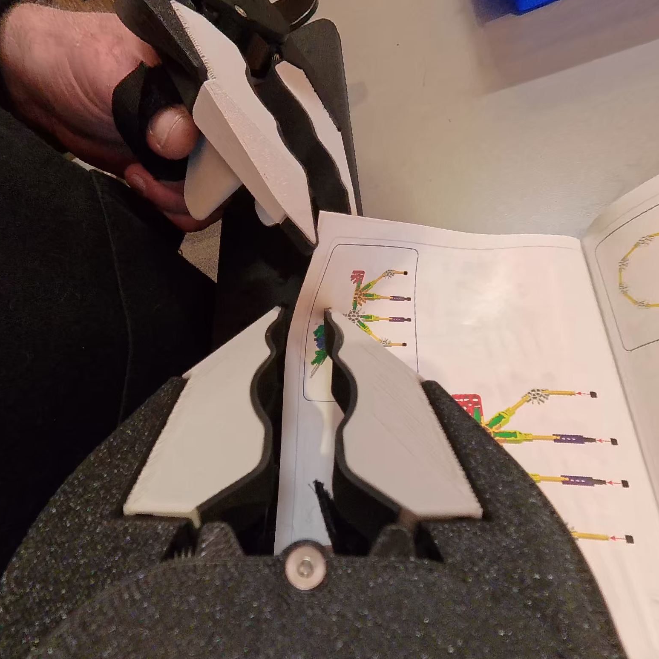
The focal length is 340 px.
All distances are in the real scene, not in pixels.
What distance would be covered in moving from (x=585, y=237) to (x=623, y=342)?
57mm

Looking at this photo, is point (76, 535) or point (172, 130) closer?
point (76, 535)

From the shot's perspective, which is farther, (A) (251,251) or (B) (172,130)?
(A) (251,251)

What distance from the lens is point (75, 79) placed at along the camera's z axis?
161 millimetres

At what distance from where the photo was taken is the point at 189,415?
7.9 cm

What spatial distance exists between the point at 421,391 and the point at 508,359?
0.288 feet

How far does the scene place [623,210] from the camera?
0.16 m

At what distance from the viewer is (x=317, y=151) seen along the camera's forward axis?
0.501 ft

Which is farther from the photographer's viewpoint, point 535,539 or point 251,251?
point 251,251

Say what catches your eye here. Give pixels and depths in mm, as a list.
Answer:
- booklet [452,337]: 167 mm
- pale grey worktop [496,94]: 237 mm

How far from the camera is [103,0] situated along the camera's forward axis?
457 mm

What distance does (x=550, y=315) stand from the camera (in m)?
0.17

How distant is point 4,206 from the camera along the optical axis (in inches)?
4.49

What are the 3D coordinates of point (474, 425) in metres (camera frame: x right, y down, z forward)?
(0.034, 0.023, 0.082)

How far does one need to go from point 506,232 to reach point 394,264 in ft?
0.22

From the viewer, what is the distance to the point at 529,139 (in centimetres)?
21.5

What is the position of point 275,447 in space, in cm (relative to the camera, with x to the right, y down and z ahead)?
(-2.6, 5.7, 16.1)

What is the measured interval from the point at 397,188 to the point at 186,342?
0.536 feet
